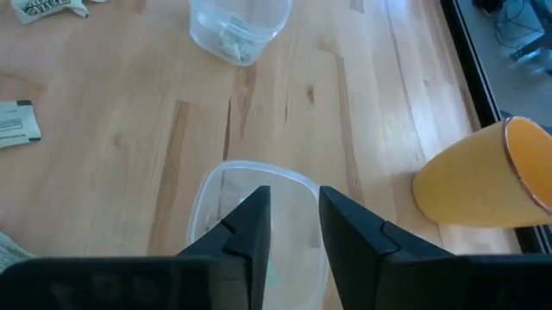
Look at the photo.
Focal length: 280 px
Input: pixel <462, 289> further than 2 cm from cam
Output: yes
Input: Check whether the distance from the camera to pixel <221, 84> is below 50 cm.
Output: yes
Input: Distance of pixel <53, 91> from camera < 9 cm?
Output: no
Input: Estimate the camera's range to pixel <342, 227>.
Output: 8.4 cm
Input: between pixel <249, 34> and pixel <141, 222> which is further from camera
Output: pixel <249, 34>
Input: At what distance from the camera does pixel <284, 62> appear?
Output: 29.7 cm
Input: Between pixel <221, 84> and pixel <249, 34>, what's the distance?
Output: 5.5 cm
